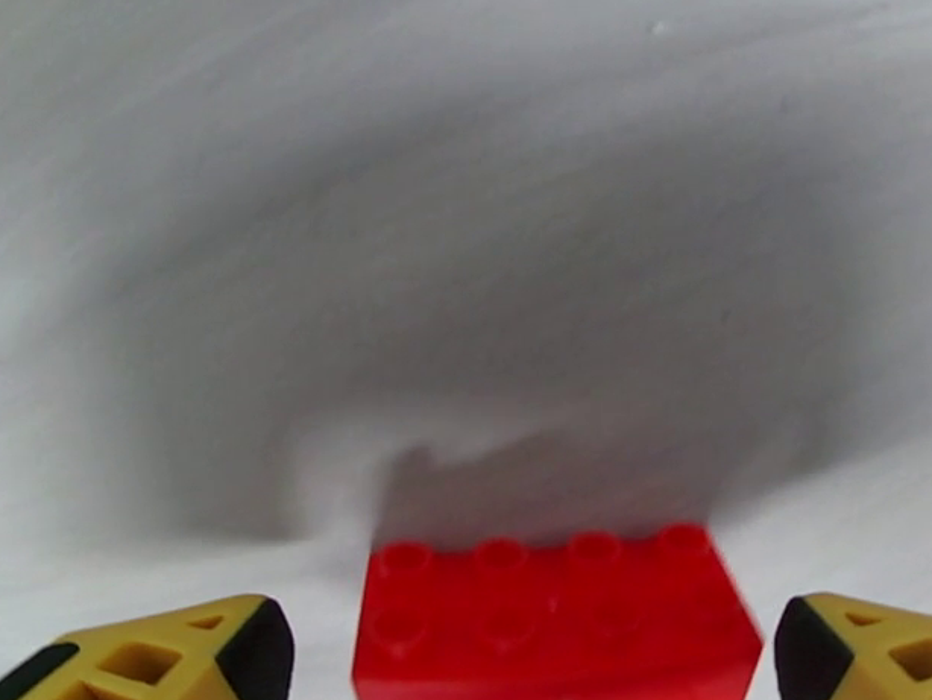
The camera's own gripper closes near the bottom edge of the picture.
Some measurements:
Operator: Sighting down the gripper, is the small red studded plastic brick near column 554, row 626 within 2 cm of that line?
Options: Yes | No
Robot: Yes
